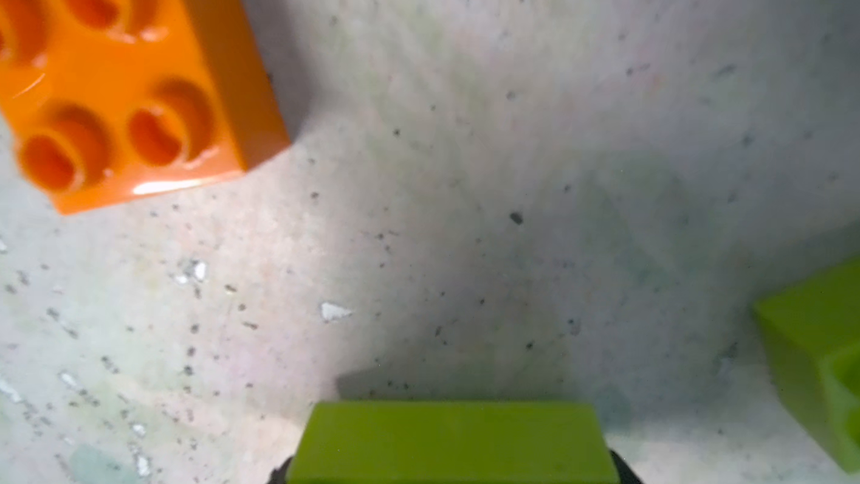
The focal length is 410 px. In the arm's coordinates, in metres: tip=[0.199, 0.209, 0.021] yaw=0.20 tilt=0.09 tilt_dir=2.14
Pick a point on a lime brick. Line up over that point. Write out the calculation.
Lime brick: at (453, 445)
Going straight down, the gripper lands at: (443, 468)
Offset right in the image ≈ 0.001 m
Offset up in the image ≈ 0.015 m
Image right, in the arm's axes = (cos(yaw), sin(yaw)) = (cos(0.20), sin(0.20)) = (0.980, 0.199)
Image up, in the arm's axes = (-sin(yaw), cos(yaw)) = (-0.199, 0.980)
Move = offset right × image right + offset up × image up = 0.001 × (0.980, 0.199) + 0.015 × (-0.199, 0.980) = (-0.002, 0.015) m
Goal = tip + move = (0.199, 0.209) + (-0.002, 0.015) = (0.197, 0.224) m
Distance to move = √((-0.002)² + 0.015²) = 0.015 m
Lined up already (within 0.02 m)? 0.015 < 0.02, so yes
